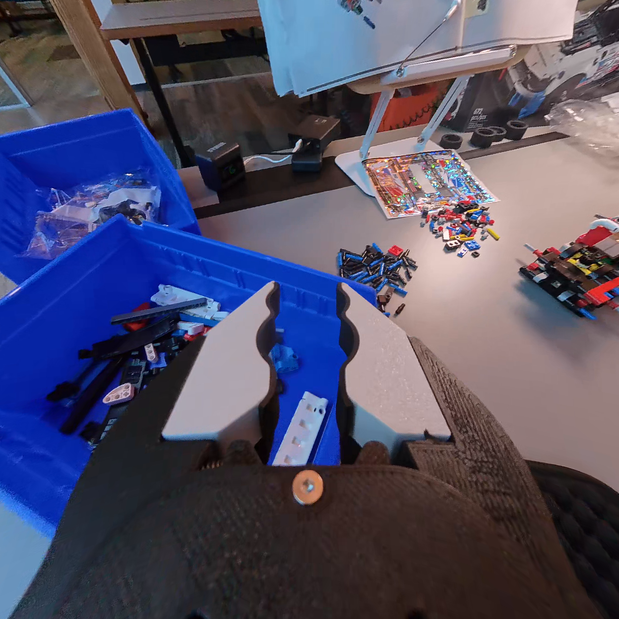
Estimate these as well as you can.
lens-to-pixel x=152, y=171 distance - 494 mm
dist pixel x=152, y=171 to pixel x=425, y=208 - 504 mm
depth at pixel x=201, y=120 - 2353 mm
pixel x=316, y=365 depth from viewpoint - 280 mm
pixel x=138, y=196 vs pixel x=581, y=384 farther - Pixel x=138, y=196
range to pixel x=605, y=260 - 294 mm
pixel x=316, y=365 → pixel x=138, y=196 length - 397 mm
